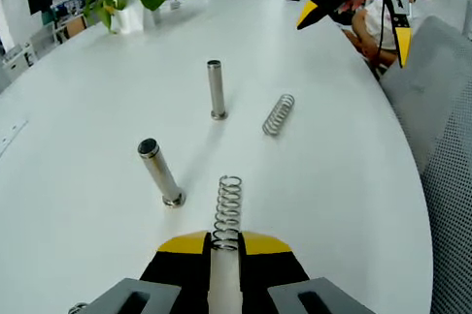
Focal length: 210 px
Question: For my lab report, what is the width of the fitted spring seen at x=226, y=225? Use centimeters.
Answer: Probably around 1.7 cm.

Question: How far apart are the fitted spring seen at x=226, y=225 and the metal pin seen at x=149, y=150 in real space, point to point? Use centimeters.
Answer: 6.9 cm or so.

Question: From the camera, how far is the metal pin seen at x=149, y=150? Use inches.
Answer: Somewhere near 3.9 in.

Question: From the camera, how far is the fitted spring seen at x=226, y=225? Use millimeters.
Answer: It's 127 mm away.

